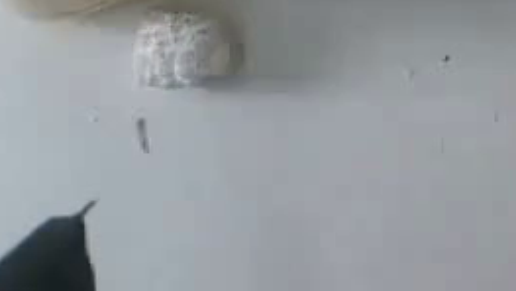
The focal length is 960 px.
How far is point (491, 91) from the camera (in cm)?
22.0
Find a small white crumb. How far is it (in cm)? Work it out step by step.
Pixel: (179, 48)
Edges: (134, 51), (242, 51)
Size in pixels = 242 - 134 = 108 px
Physical size ≈ 2.3 cm
Depth = focal length · physical size / size in pixels = 960 · 2.3 / 108 = 20.4 cm
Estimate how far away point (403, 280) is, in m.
0.205
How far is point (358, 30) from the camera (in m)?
0.218
